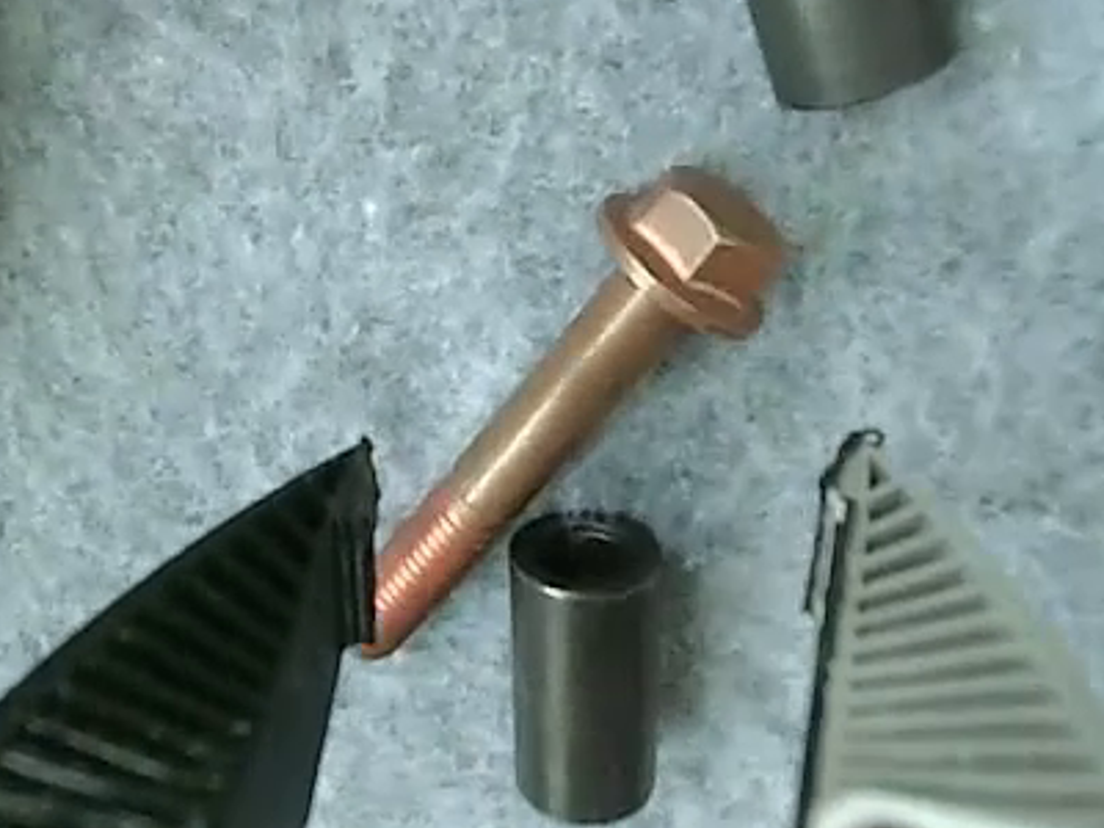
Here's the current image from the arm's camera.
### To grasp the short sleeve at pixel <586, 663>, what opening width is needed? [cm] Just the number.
1.7

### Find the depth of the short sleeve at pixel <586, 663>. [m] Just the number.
0.143

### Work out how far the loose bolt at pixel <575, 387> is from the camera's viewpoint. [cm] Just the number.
13.8

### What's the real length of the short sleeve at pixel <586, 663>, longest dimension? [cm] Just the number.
3.8

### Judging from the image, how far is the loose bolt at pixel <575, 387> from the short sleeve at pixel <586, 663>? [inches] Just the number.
1.3

